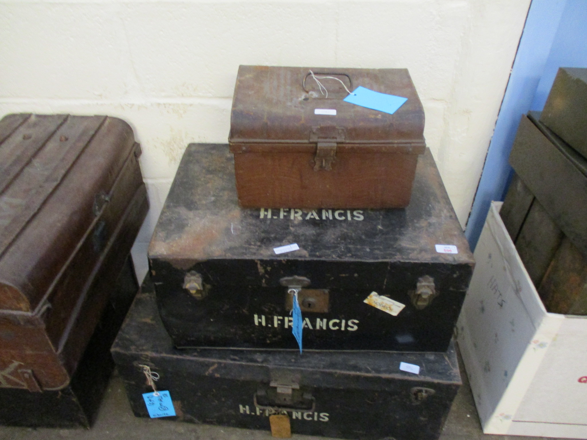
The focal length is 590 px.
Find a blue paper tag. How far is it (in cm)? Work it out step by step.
Position in the image: (375, 100)
Edge pixels: (347, 96), (402, 104)
Size in pixels = √((402 − 347)² + (104 − 96)²) = 56 px
Real size ≈ 9.9 cm
Depth = focal length × real size ÷ size in pixels = 590 × 9.9 ÷ 56 = 104.3 cm
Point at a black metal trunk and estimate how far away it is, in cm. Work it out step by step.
Position in the image: (325, 266)
Edge pixels: (149, 252), (468, 280)
Size in pixels = √((468 − 149)² + (280 − 252)²) = 320 px
Real size ≈ 56.8 cm
Depth = focal length × real size ÷ size in pixels = 590 × 56.8 ÷ 320 = 104.7 cm
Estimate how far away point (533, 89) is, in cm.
119.0
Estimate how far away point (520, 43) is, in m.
1.142
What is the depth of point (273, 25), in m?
1.148
